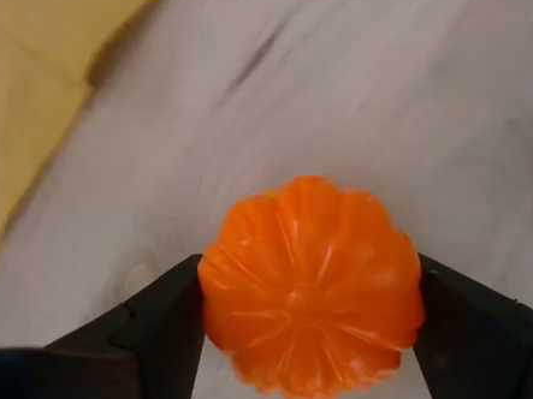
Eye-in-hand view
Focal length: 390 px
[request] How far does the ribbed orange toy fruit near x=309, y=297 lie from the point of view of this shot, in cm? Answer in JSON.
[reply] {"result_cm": 7.5}
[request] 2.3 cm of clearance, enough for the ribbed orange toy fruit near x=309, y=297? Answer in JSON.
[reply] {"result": false}
